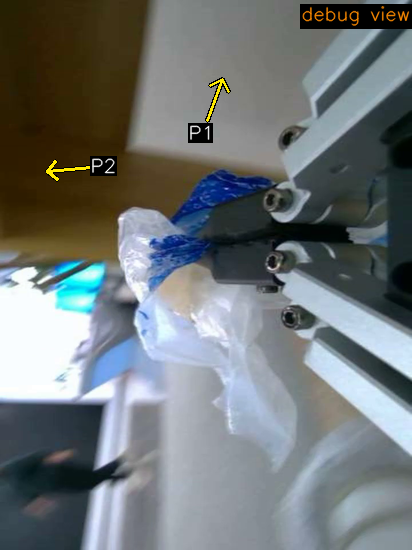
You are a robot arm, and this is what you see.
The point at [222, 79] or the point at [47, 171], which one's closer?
The nearer one is the point at [47, 171].

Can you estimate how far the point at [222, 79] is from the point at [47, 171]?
It comes to 21.1 inches.

